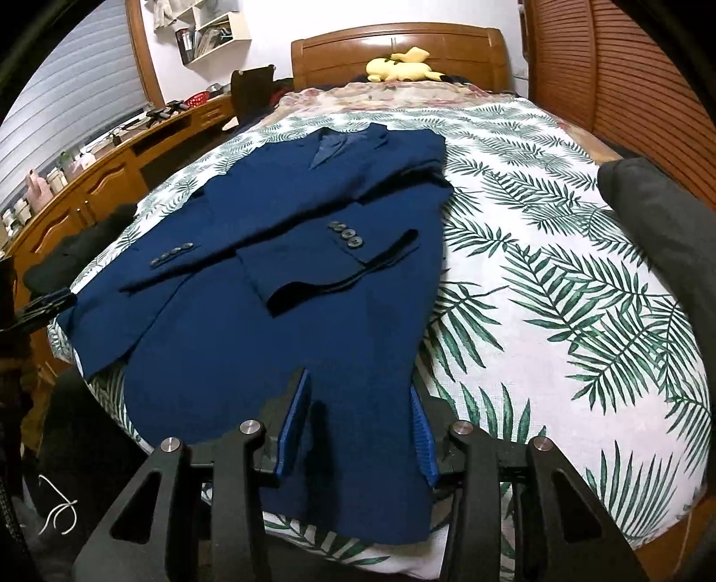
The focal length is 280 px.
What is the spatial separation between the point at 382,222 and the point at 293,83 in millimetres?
1992

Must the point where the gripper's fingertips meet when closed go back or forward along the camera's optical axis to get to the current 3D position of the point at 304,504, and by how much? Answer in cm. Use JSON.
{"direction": "back", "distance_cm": 2.4}

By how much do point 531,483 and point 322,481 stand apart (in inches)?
3.76

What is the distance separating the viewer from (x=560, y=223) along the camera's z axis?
249mm

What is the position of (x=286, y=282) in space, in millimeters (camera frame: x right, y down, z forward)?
(-51, -12, 197)

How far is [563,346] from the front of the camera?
0.492 feet

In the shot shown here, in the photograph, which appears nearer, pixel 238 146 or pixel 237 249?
pixel 237 249

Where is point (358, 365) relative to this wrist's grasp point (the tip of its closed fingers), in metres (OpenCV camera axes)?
(0.000, 0.001, 0.026)

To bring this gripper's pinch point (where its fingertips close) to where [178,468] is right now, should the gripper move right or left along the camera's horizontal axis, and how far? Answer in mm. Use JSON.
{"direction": "left", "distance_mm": 50}

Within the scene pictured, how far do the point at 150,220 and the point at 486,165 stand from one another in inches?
25.12

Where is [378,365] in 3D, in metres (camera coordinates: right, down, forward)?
(0.012, 0.037, 0.153)

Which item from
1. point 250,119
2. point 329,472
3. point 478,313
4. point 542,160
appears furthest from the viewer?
point 250,119

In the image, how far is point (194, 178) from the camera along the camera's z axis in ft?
1.904

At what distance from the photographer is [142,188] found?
1.009m

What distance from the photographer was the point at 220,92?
161.5 centimetres

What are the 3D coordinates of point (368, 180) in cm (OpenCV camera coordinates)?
(1.3, -13.5, 29.8)

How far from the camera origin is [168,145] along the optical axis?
109.0 cm

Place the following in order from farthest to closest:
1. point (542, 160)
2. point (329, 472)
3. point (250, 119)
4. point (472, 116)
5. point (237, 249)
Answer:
point (250, 119)
point (472, 116)
point (542, 160)
point (237, 249)
point (329, 472)

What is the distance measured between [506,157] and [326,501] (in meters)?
0.534

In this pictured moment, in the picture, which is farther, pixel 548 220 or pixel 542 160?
pixel 542 160

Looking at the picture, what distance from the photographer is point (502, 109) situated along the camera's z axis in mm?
642

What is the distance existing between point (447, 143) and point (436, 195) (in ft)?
0.878

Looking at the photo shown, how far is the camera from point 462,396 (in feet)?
0.470

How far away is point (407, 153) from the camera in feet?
1.157

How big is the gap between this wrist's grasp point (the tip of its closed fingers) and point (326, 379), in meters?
0.030

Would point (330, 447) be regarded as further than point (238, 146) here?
No

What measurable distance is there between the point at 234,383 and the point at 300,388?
80 mm
